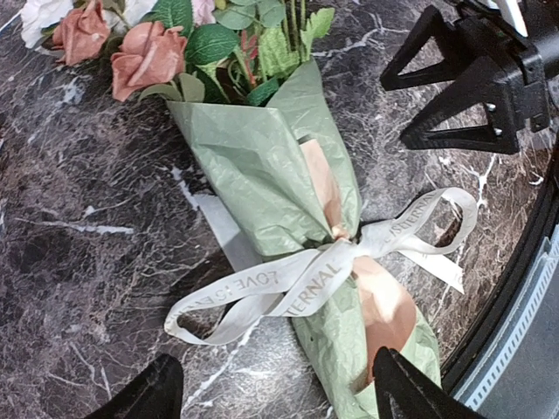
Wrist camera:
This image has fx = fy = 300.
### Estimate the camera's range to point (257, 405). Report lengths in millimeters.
about 223 mm

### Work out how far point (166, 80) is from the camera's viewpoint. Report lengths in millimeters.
about 160 mm

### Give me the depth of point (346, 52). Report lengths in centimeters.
about 27.5 cm

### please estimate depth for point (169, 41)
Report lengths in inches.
about 6.0 in

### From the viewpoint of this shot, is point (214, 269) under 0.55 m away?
yes

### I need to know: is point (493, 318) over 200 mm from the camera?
yes

